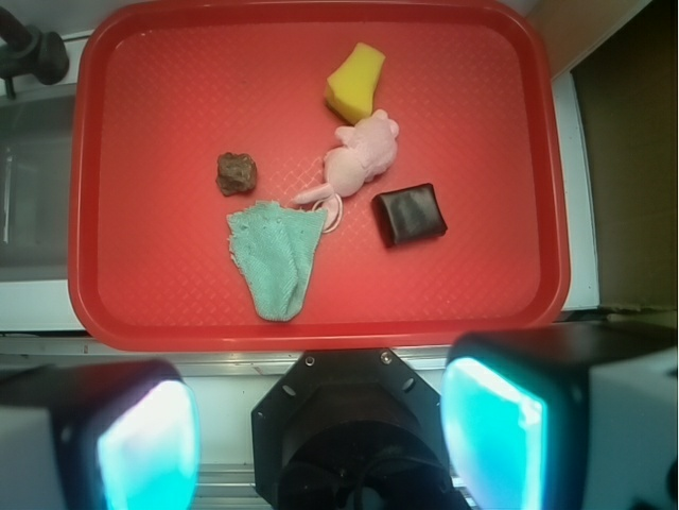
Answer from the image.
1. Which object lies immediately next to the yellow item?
The pink plush toy lies immediately next to the yellow item.
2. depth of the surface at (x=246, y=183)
267 mm
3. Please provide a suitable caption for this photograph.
An assortment of small objects rests on a tray in front of a robotic gripper.
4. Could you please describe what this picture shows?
The picture shows a red tray, viewed from above, holding a yellow block-like piece, a pink plush toy, a brown rock-like lump, a dark rectangular object and a teal cloth, with parts of a gripper visible along the lower edge.
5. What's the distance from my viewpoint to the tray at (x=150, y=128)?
286 mm
